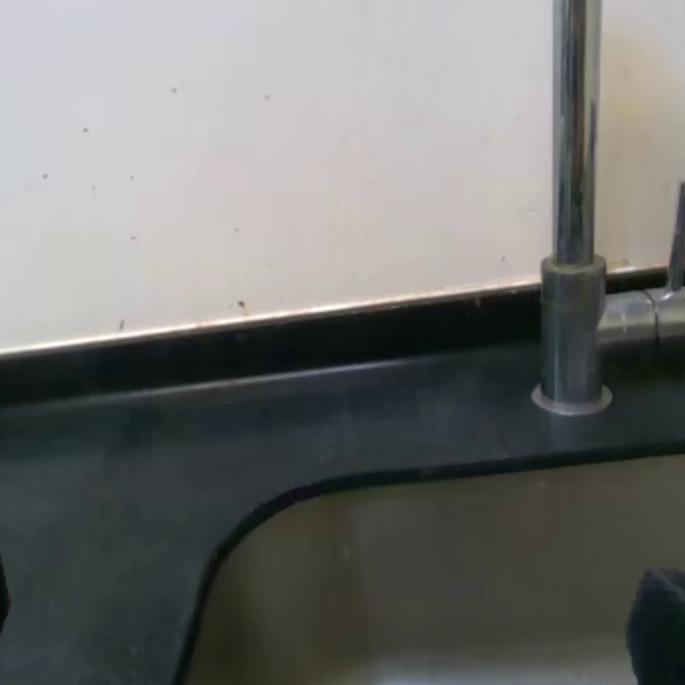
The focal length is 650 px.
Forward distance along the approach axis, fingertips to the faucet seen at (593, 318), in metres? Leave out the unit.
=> 0.27
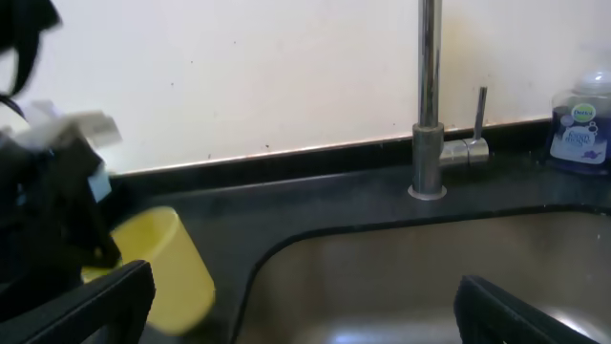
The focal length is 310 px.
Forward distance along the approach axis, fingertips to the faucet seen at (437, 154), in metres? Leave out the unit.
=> 0.27
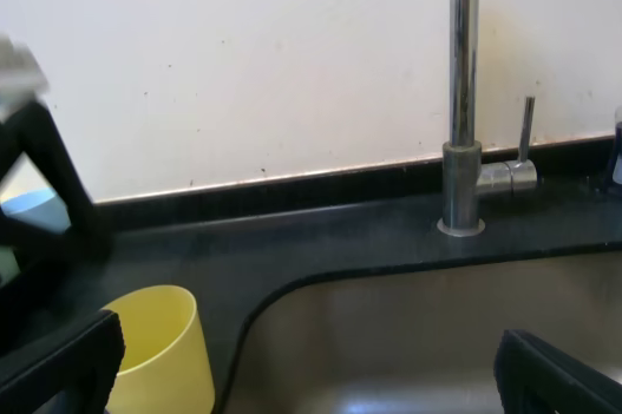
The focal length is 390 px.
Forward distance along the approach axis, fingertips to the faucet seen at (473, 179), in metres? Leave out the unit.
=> 0.27
